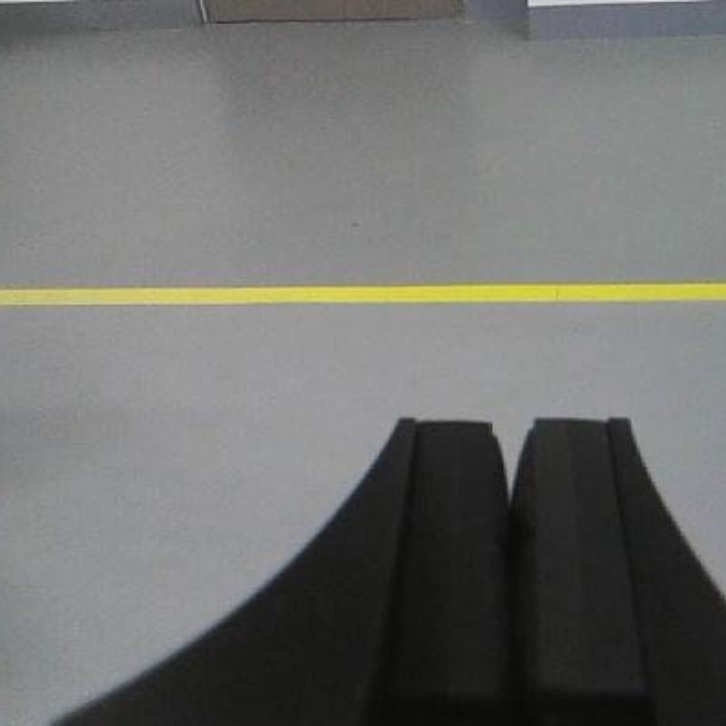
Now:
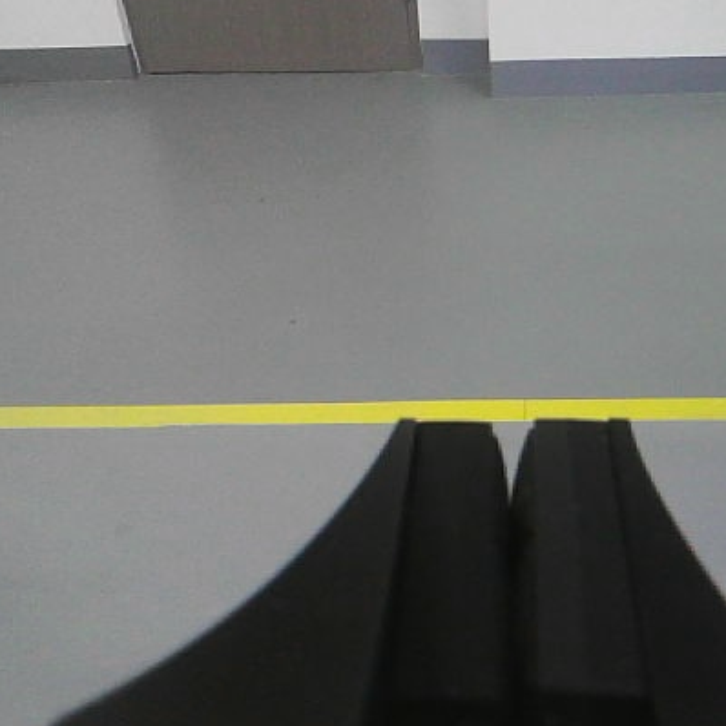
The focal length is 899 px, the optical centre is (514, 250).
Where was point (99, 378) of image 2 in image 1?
[191, 267]
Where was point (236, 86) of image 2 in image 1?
[293, 33]
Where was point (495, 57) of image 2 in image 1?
[533, 3]
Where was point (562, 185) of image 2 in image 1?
[594, 114]
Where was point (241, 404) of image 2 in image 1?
[313, 286]
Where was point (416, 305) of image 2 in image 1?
[462, 211]
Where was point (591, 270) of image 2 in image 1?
[618, 184]
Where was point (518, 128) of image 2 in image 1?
[554, 67]
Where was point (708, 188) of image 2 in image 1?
out of view
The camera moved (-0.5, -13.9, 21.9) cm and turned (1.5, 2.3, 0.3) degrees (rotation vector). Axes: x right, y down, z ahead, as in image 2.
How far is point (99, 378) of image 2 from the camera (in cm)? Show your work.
Same point in image 1: (191, 267)
Lens distortion: small
With the camera's turn undone = (191, 267) rotated by (-1.5, -2.3, -0.3) degrees = (149, 293)
Parallax in y = 293 - 378 = -85 px
Pixels from centre = 293 - 250 = 43 px
Depth = (focal length * move down - pixels from centre * move ahead) / parallax = (899 * (-13.9) - 43 * 21.9) / (-85) = (-12496.1 - 941.7) / (-85) = -13437.8 / (-85) = 158.1 cm
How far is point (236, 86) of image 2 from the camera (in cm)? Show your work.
Same point in image 1: (293, 33)
Lens distortion: small
With the camera's turn undone = (293, 33) rotated by (-1.5, -2.3, -0.3) degrees = (255, 57)
Parallax in y = 57 - 86 = -29 px
Pixels from centre = 57 - 250 = -193 px
Depth = (focal length * move down - pixels from centre * move ahead) / parallax = (899 * (-13.9) - (-193) * 21.9) / (-29) = (-12496.1 - (-4226.7)) / (-29) = -8269.4 / (-29) = 285.2 cm
